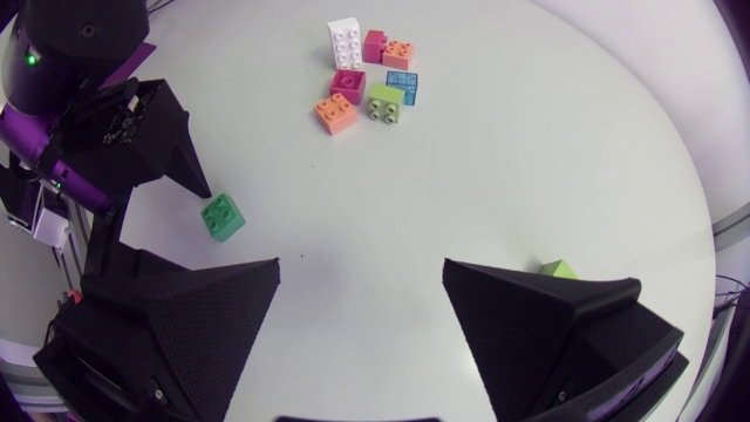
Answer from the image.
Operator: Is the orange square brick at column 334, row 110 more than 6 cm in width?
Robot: no
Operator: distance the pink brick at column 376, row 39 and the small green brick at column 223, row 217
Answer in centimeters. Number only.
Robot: 25.2
